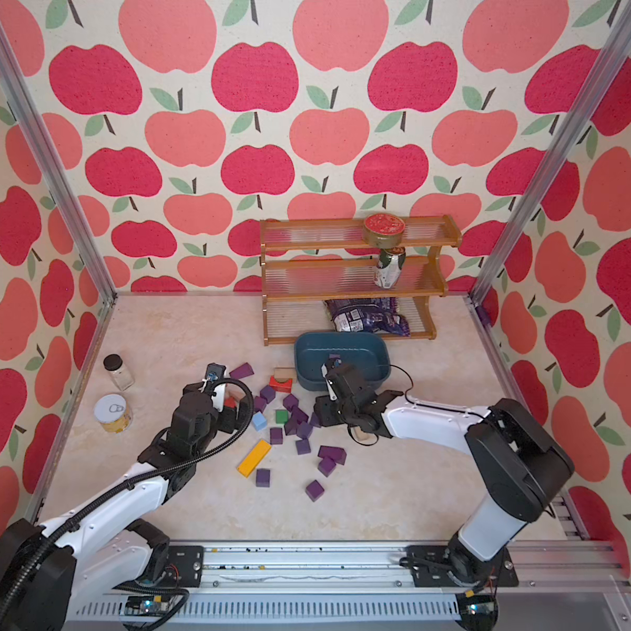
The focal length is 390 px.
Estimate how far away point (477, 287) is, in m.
1.223
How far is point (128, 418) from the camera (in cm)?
94.2
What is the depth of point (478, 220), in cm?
107.4
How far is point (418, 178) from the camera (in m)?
0.990
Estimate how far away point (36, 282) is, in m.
0.891
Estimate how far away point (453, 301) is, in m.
1.216
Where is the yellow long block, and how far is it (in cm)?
(258, 451), 90.1 cm
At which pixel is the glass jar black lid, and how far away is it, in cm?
(113, 363), 94.3 cm
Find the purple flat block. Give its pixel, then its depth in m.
(339, 456), 0.881 m
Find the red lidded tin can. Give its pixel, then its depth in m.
(380, 230), 0.911 m
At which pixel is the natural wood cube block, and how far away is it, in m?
(282, 375), 1.014 m
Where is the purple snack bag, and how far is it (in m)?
(347, 314), 1.089 m
